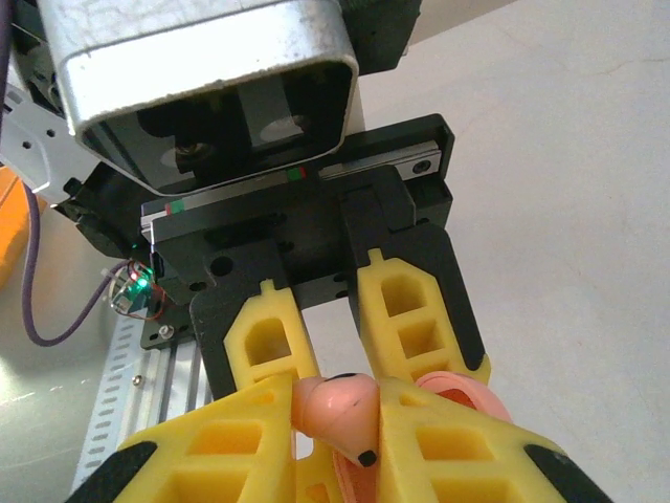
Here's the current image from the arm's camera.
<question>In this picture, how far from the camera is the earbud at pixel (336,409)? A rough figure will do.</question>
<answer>79mm, roughly.</answer>
